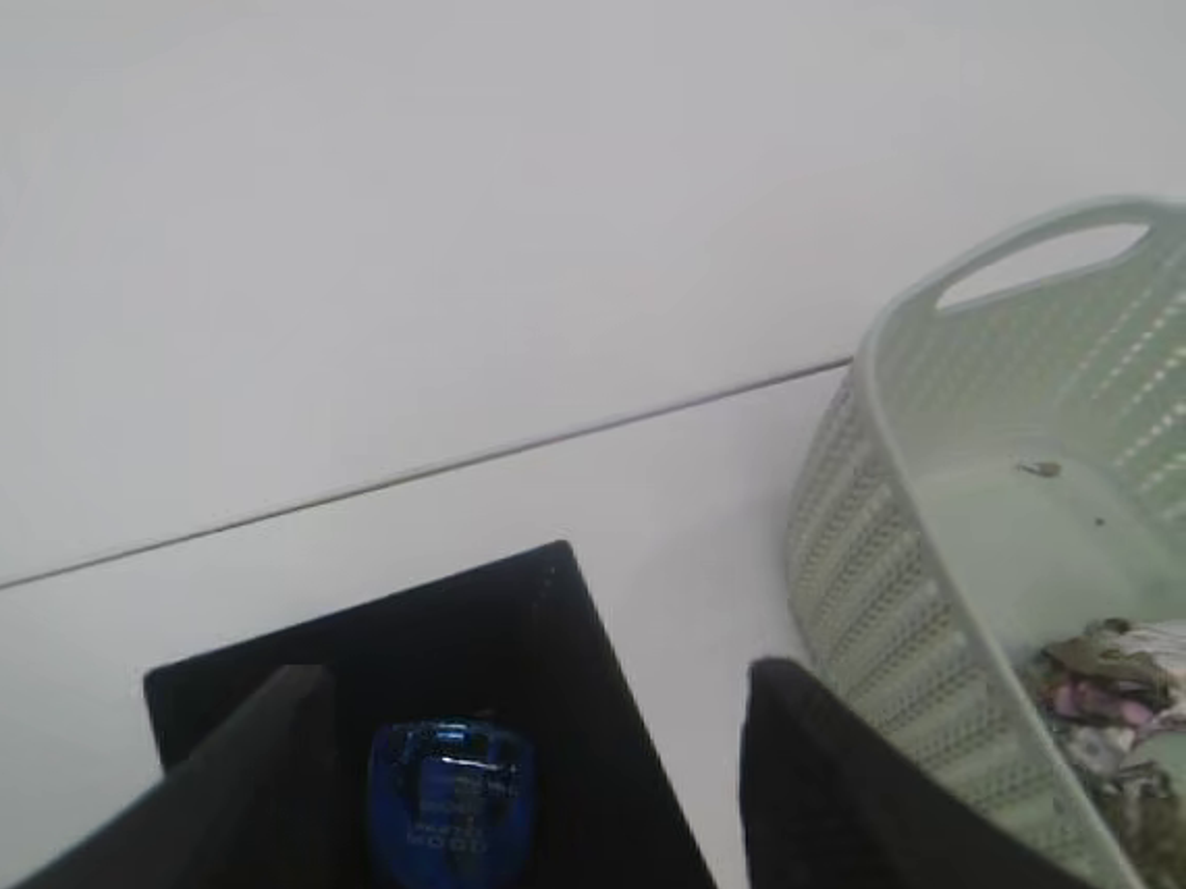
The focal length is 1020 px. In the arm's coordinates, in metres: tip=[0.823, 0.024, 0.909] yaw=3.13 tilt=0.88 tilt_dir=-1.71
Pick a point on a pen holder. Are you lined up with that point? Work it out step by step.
Pen holder: pixel (628, 831)
Spot straight below the gripper: (438, 885)
Error right in the picture ~ 0.021 m
Error up in the picture ~ -0.003 m
Picture right, in the arm's axes = (cos(yaw), sin(yaw)) = (cos(3.13), sin(3.13)) = (-1.000, 0.012)
Picture up, in the arm's axes = (-sin(yaw), cos(yaw)) = (-0.012, -1.000)
Move = error right * picture right + error up * picture up = 0.021 * (-1.000, 0.012) + (-0.003) * (-0.012, -1.000) = (-0.021, 0.003) m
Goal = tip + move = (0.823, 0.024) + (-0.021, 0.003) = (0.802, 0.027) m
Distance to move = sqrt((-0.021)**2 + 0.003**2) = 0.021 m
Lined up (within 0.02 m)? 0.021 >= 0.02, so no
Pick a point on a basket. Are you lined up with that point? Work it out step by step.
Basket: pixel (935, 541)
Spot straight below the gripper: (438, 885)
Error right in the picture ~ 0.086 m
Error up in the picture ~ 0.054 m
Picture right, in the arm's axes = (cos(yaw), sin(yaw)) = (cos(3.13), sin(3.13)) = (-1.000, 0.012)
Picture up, in the arm's axes = (-sin(yaw), cos(yaw)) = (-0.012, -1.000)
Move = error right * picture right + error up * picture up = 0.086 * (-1.000, 0.012) + 0.054 * (-0.012, -1.000) = (-0.087, -0.053) m
Goal = tip + move = (0.823, 0.024) + (-0.087, -0.053) = (0.736, -0.029) m
Distance to move = sqrt((-0.087)**2 + (-0.053)**2) = 0.102 m
Lined up (within 0.02 m)? 0.102 >= 0.02, so no
